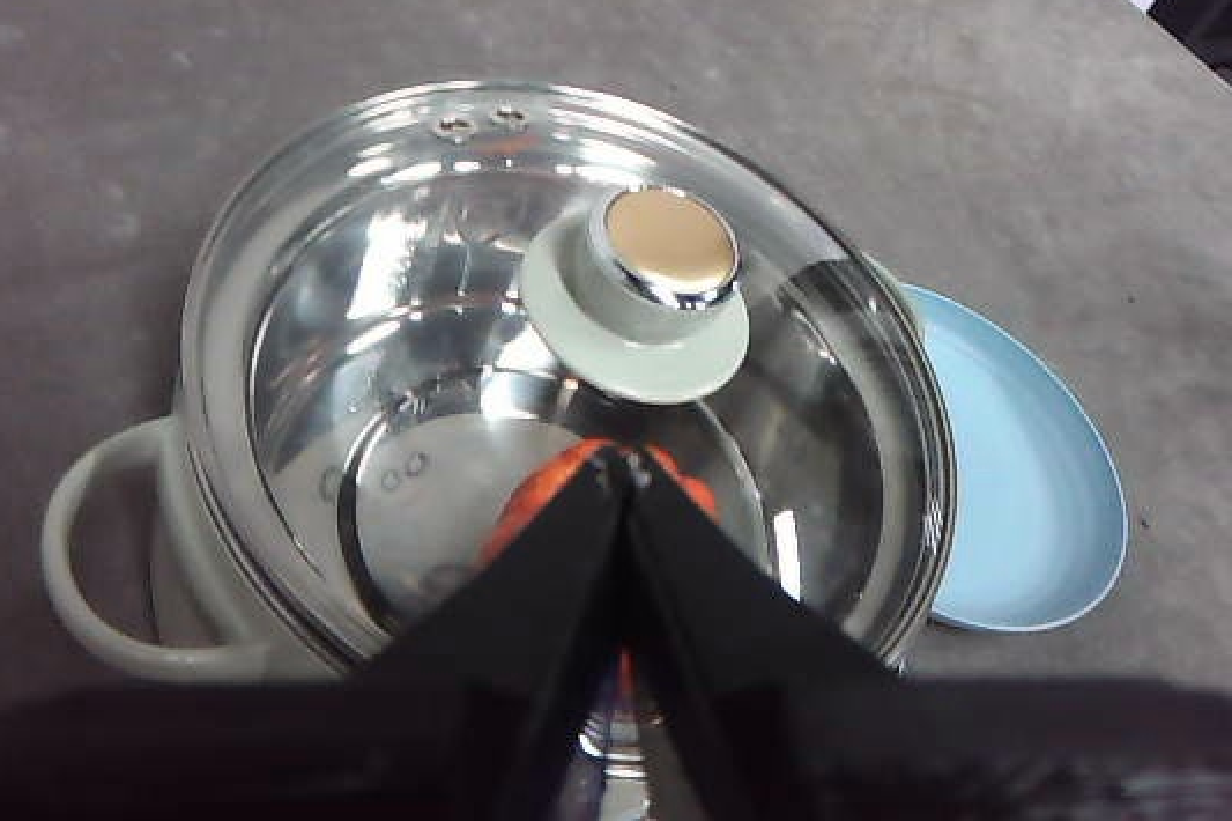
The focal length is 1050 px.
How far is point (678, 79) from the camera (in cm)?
70.5
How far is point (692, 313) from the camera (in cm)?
27.6
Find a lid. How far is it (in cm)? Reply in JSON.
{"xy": [384, 371], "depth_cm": 35.8}
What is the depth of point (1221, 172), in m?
0.862
